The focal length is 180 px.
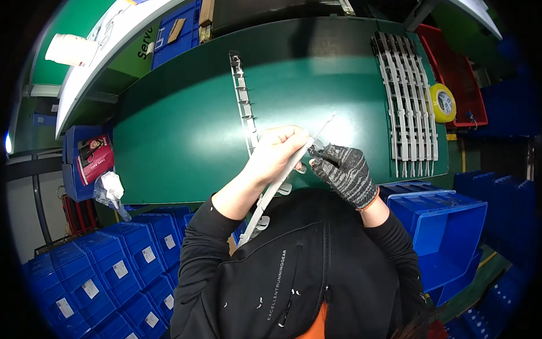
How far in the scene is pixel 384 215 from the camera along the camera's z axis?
0.833ft

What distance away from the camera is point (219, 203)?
11.66 inches

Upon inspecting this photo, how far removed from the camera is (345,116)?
466 millimetres

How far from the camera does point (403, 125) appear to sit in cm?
38.7

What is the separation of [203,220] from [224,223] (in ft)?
0.134

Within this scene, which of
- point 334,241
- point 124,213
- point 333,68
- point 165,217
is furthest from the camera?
point 165,217

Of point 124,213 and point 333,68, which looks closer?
point 333,68

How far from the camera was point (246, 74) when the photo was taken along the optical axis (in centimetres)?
51.1

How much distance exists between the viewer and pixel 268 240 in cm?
25.8

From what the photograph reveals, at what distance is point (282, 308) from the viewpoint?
149 millimetres

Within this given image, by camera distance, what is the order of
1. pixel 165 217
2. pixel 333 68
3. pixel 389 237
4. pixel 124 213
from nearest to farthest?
pixel 389 237
pixel 333 68
pixel 124 213
pixel 165 217

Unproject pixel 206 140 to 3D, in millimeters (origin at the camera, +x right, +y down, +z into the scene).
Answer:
(-211, -96, 551)

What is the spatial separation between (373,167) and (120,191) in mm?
1109

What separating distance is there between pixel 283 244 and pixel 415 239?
21.68 inches

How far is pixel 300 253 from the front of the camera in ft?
0.694

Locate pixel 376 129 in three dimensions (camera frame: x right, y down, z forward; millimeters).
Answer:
(313, -120, 451)

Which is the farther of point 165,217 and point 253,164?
point 165,217

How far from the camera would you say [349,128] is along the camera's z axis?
0.465 metres

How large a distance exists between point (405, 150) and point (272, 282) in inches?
18.40

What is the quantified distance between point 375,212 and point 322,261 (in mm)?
129

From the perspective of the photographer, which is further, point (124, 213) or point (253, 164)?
point (124, 213)

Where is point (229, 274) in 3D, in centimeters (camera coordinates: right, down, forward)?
(-6.0, 14.7, 21.4)

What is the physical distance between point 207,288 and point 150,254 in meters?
1.186
